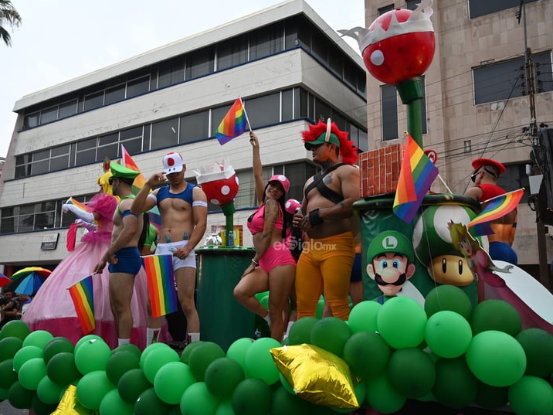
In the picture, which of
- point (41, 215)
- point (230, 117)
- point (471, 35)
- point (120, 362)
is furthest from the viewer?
point (41, 215)

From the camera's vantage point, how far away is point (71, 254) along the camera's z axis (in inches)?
230

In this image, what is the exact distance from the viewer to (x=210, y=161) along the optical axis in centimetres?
1797

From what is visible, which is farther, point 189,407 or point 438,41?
point 438,41

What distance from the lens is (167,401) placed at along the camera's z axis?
8.61ft

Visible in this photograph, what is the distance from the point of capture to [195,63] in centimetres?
1977

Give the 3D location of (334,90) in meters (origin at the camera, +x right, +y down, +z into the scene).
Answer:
(2.18, -4.46, 18.37)

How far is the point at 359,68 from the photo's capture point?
2043cm

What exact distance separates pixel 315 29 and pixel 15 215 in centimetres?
1829

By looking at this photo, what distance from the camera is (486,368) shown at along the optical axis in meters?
2.04

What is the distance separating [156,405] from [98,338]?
36.3 inches

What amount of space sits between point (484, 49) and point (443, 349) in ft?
45.7

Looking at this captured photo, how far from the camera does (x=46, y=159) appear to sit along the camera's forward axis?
80.8ft

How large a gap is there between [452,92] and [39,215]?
66.2 feet

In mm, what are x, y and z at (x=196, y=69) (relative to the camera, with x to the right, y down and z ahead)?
(-3274, -5654, 19709)

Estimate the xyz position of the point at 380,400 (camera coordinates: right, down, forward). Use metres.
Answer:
(0.48, 0.90, 2.23)

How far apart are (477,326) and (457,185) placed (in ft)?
40.8

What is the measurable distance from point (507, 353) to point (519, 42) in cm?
1381

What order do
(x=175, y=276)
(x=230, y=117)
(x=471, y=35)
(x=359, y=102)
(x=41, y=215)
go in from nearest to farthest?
(x=175, y=276)
(x=230, y=117)
(x=471, y=35)
(x=359, y=102)
(x=41, y=215)

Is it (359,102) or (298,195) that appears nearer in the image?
(298,195)

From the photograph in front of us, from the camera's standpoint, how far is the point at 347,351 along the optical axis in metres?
2.25

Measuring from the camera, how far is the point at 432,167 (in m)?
2.67
